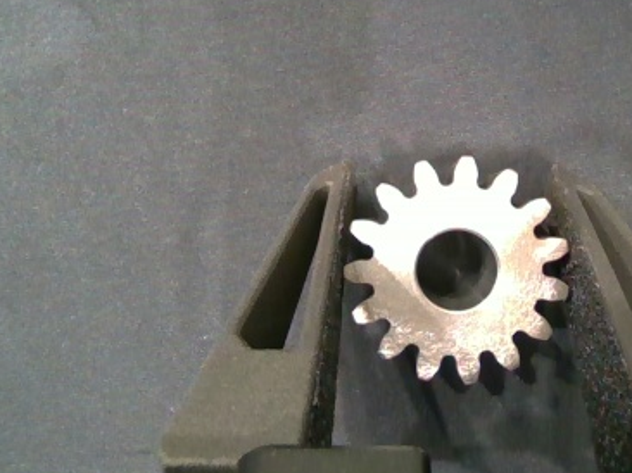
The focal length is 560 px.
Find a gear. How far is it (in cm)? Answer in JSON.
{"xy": [487, 299], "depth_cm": 10.2}
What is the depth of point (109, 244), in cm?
13.0
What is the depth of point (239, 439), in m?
0.066
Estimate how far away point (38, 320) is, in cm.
13.0
